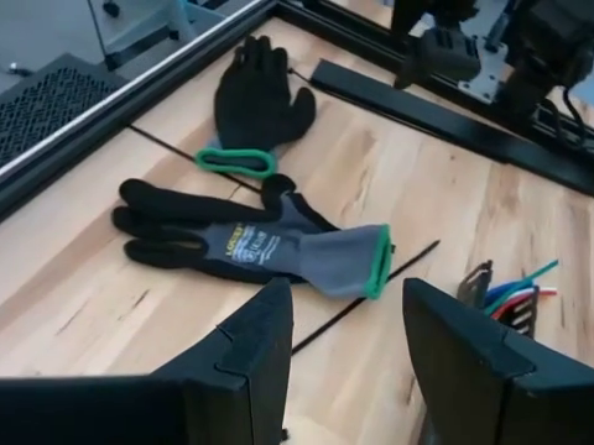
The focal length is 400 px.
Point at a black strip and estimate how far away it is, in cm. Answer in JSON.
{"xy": [395, 104], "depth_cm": 51.2}
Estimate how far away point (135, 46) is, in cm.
171.0
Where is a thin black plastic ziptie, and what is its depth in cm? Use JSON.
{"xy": [423, 254], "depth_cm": 39.5}
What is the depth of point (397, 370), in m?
0.319
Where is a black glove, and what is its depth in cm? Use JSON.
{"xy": [260, 122], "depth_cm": 42.8}
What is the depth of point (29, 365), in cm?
26.0
